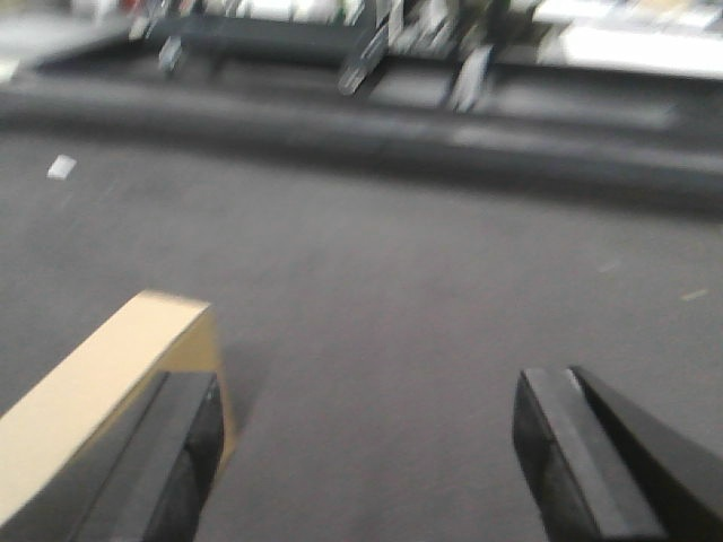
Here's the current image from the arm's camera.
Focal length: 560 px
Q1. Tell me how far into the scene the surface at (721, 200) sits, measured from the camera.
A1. Around 32 inches

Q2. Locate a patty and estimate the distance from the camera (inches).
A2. I don't see a patty.

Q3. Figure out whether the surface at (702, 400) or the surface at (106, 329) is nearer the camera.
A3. The surface at (106, 329)

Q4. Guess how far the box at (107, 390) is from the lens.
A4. Around 13 inches

